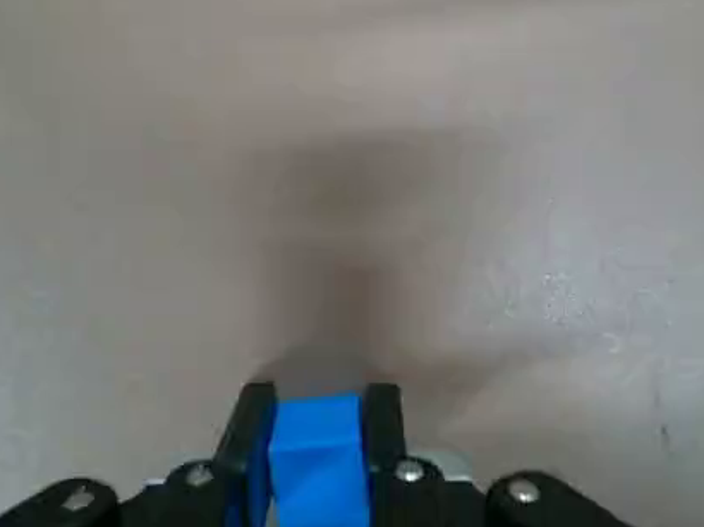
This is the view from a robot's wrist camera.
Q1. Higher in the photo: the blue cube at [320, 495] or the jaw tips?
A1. The jaw tips.

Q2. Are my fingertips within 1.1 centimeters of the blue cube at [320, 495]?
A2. Nope.

